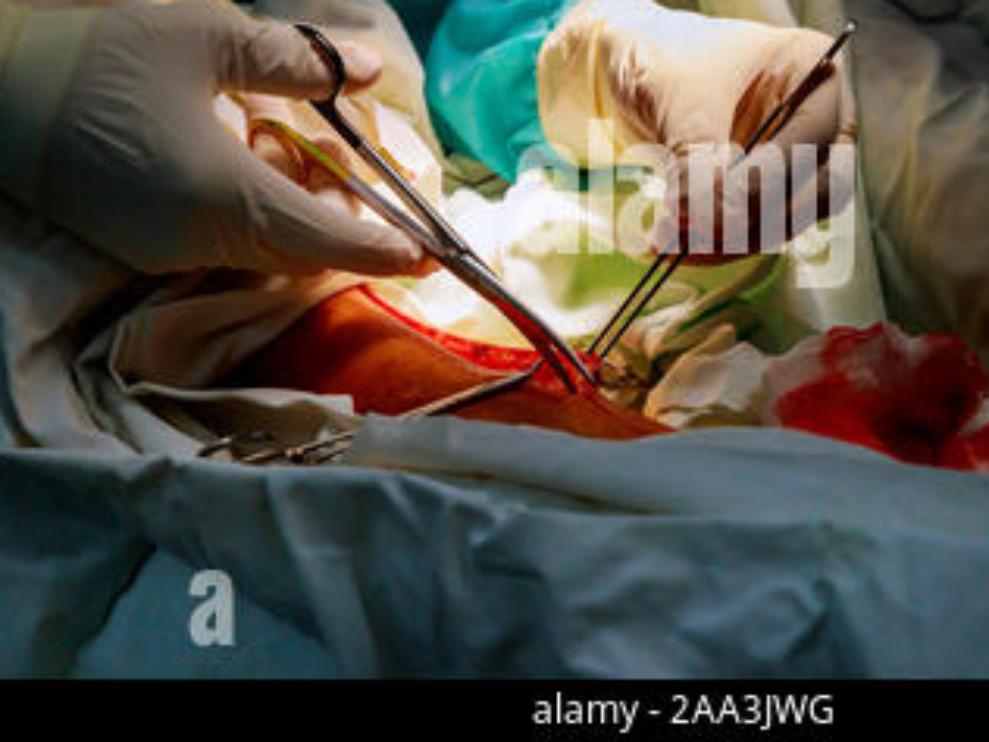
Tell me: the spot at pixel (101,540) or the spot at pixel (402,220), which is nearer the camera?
spot at pixel (101,540)

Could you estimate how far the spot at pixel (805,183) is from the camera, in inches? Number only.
25.3

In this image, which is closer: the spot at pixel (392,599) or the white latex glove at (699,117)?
spot at pixel (392,599)

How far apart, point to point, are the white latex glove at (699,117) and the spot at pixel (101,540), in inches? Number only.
10.7

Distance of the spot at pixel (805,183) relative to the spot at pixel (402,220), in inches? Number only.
6.4

